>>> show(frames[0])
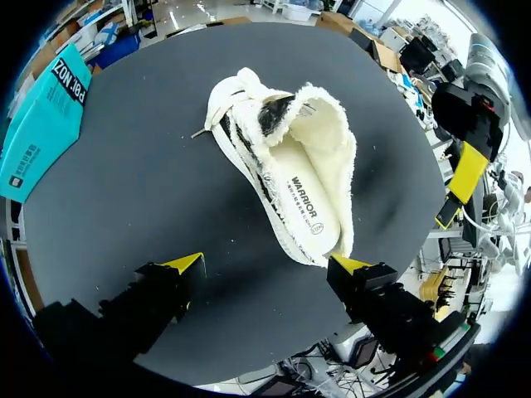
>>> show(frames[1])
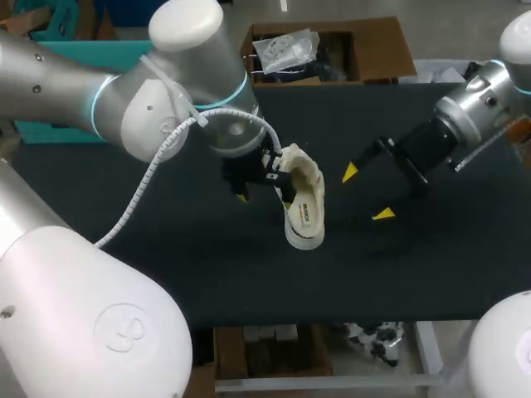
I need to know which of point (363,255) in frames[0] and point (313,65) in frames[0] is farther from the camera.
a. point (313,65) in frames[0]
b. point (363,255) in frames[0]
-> a
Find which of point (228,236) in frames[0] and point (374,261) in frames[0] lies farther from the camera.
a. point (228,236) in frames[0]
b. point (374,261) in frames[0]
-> b
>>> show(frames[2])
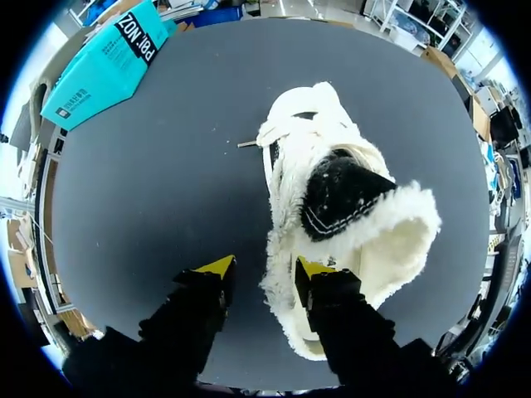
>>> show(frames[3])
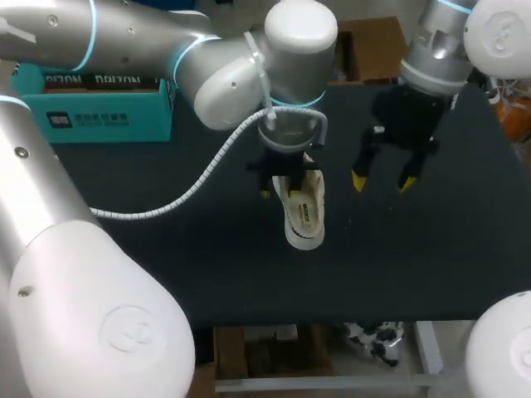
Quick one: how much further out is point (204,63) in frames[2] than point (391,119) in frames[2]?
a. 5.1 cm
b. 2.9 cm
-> b
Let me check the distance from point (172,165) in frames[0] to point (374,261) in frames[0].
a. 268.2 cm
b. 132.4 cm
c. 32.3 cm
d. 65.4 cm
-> c
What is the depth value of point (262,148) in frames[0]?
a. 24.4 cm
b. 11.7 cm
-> b
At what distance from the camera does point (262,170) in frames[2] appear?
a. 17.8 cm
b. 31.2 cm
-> a
